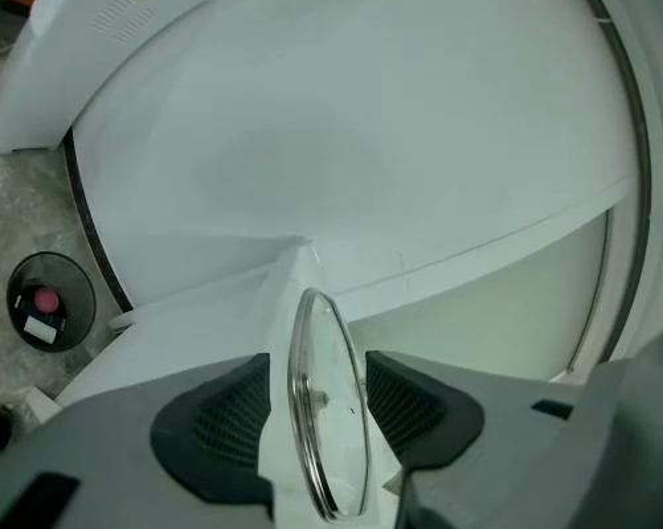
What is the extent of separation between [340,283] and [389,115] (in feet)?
1.371

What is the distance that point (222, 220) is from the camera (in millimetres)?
444

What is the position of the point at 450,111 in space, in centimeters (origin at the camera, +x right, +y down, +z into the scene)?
(29.1, -36.2, 36.9)

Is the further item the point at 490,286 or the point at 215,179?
the point at 490,286

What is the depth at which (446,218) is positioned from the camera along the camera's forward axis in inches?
18.02

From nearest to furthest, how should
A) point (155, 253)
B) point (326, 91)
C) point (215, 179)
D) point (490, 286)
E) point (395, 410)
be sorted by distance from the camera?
point (395, 410) → point (326, 91) → point (215, 179) → point (155, 253) → point (490, 286)

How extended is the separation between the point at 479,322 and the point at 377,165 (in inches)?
31.04

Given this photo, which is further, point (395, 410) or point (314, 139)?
point (314, 139)

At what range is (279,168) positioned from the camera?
41.0 centimetres

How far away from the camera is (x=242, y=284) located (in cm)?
42.8

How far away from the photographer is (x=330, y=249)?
0.476 m

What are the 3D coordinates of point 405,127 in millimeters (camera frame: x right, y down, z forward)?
(171, -308, 385)

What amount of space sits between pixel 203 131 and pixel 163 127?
137mm

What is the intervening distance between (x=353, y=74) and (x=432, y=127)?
215mm

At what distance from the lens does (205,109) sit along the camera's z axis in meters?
0.352

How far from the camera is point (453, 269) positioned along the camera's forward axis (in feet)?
1.648

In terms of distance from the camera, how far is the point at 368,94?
359mm

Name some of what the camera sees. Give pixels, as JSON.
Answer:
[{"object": "lid", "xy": [339, 448]}]
